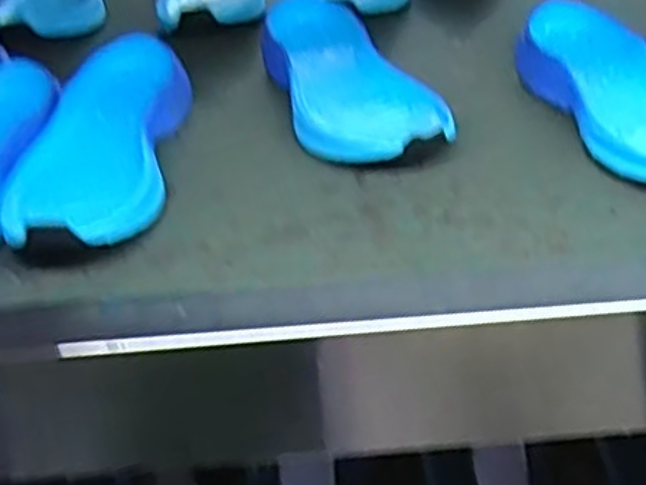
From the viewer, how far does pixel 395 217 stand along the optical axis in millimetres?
526

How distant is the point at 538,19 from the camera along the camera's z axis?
0.660 meters

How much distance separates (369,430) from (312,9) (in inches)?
16.84

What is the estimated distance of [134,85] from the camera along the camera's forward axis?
2.121 feet

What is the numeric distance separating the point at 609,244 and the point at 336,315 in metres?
0.162

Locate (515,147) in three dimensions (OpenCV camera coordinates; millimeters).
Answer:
(130, -64, 589)

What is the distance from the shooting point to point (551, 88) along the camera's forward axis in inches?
24.21

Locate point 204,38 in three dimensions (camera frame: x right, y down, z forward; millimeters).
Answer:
(-99, -170, 748)

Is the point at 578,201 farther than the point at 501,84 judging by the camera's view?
No

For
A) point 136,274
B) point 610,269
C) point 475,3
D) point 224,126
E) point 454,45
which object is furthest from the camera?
point 475,3

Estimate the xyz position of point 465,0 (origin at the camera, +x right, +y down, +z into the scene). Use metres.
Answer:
(0.132, -0.225, 0.819)

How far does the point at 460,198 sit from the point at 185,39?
322mm

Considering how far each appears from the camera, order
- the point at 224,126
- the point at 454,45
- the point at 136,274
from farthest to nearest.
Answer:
the point at 454,45, the point at 224,126, the point at 136,274

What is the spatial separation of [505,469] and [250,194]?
0.442m

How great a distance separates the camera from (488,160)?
1.893 ft

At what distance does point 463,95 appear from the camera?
64.8 cm

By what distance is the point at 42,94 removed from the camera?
646 millimetres

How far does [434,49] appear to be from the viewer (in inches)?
28.73

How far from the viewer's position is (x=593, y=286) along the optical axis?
0.451 m

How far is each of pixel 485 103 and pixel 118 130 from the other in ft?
0.846

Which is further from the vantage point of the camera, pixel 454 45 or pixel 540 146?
pixel 454 45

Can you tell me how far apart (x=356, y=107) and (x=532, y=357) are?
0.357 m

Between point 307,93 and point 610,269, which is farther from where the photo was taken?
point 307,93
